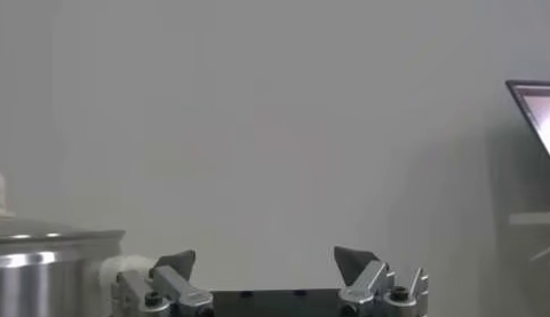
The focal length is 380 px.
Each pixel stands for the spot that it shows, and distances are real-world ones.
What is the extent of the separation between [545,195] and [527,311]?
8.58 inches

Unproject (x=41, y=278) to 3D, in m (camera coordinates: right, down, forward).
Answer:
(-0.147, 0.076, 0.226)

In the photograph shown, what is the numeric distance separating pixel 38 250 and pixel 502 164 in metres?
0.76

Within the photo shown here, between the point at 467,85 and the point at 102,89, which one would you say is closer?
the point at 102,89

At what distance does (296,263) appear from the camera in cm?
65.1

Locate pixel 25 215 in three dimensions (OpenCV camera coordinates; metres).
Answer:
(-0.421, 0.096, 0.608)

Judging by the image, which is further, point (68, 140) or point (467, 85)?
point (467, 85)

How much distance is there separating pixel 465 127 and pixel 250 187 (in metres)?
0.42

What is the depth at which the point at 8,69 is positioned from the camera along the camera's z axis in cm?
63.8

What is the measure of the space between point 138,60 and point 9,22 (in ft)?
0.78

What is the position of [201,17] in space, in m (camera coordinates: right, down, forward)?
(-0.136, -0.258, 0.698)

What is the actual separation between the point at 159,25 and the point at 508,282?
784mm

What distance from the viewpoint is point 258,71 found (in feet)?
2.28

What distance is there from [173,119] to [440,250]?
1.748ft

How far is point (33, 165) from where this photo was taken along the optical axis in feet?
2.04

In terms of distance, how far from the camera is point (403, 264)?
0.67 meters

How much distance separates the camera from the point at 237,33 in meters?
0.70

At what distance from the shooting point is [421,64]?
73.8 centimetres

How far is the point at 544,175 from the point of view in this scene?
733 mm

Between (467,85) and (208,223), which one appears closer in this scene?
(208,223)

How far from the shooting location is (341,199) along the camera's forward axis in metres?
0.68
